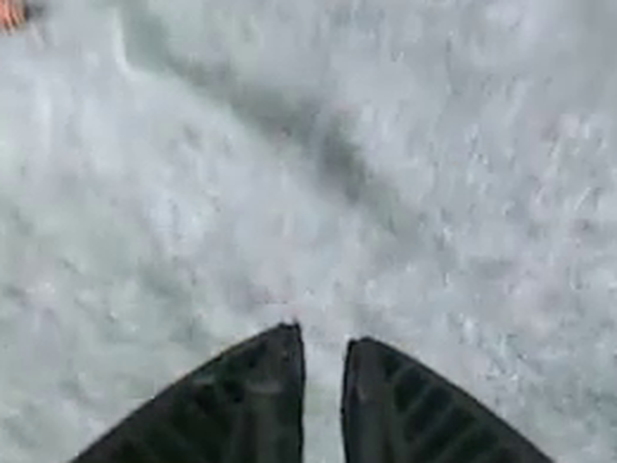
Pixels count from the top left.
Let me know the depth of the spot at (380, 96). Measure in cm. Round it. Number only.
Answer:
19
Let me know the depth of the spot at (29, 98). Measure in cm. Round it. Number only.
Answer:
19
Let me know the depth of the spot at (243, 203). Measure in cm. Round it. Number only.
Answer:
20
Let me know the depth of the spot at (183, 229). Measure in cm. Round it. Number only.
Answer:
20
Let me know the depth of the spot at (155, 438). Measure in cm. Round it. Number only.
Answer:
11
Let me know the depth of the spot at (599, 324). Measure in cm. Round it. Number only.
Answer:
20
